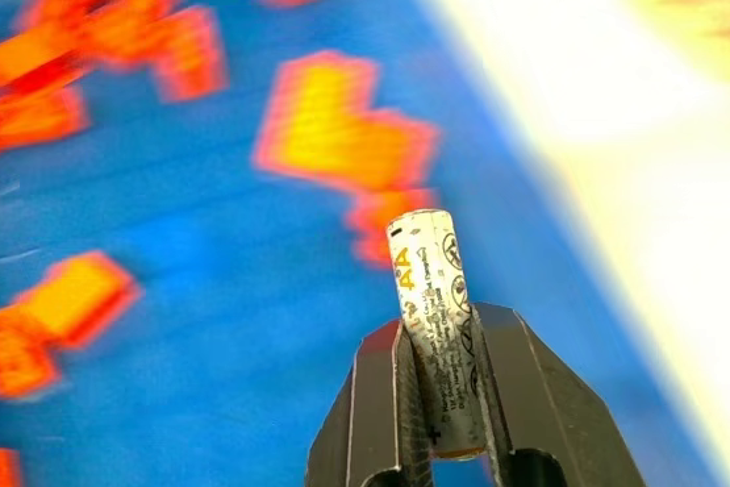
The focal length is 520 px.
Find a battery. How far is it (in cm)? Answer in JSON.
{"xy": [422, 241], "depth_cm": 10.0}
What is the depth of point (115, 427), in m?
0.182
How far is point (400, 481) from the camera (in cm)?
6.4
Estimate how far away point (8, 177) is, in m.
0.209
